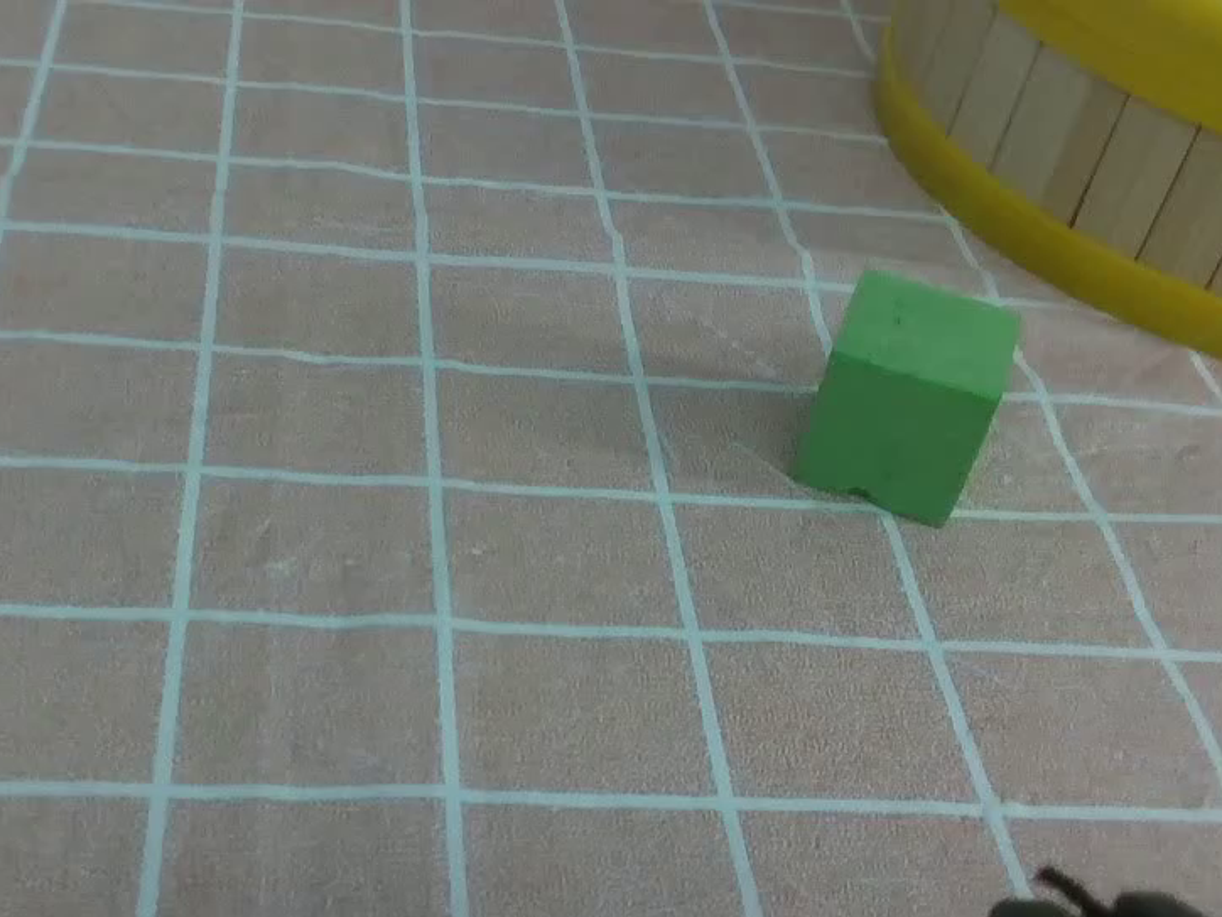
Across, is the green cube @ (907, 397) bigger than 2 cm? yes
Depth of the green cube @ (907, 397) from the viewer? 30.1 cm
